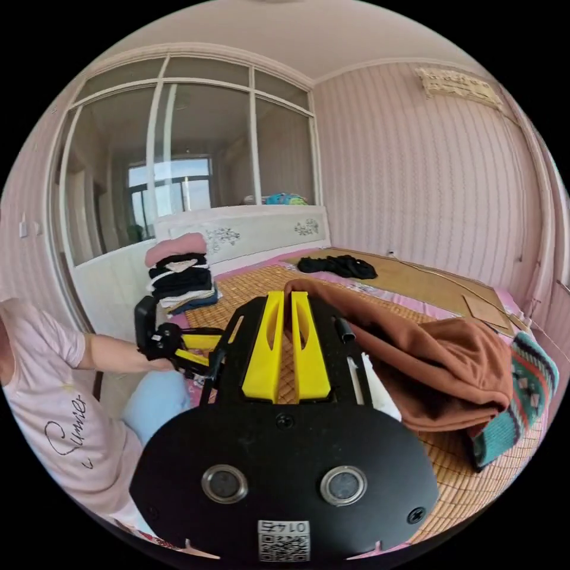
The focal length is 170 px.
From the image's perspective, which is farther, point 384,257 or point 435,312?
point 384,257

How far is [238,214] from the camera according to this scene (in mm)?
1353

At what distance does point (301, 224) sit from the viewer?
5.988 feet

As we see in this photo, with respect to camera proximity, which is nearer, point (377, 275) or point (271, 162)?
point (377, 275)

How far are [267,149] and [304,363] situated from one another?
3225 mm

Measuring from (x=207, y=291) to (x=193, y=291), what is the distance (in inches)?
2.92

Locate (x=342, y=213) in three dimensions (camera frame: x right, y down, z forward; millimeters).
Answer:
(708, -987, 1916)

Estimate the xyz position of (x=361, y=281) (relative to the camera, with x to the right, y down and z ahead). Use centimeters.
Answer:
(52.0, -6.8, 108.2)

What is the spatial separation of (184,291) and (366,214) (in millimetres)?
1946

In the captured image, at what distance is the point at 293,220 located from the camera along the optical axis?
174.2 cm

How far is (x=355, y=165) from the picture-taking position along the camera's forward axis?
152.6cm

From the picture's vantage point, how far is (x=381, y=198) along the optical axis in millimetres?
1492

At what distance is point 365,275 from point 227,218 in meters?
1.200

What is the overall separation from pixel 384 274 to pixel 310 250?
0.940 metres

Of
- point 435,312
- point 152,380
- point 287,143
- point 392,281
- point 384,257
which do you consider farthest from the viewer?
point 287,143

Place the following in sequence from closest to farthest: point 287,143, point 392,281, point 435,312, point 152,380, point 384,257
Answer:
point 152,380 < point 435,312 < point 392,281 < point 384,257 < point 287,143

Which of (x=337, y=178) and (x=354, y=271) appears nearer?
(x=354, y=271)

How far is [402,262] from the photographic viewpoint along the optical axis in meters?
1.436

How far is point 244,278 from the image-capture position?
123.3cm

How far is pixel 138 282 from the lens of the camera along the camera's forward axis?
1.109 m

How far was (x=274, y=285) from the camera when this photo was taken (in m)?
1.097

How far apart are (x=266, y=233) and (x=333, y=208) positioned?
41.07 inches

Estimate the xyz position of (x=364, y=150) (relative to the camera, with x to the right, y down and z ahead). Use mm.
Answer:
(882, -1593, 1366)
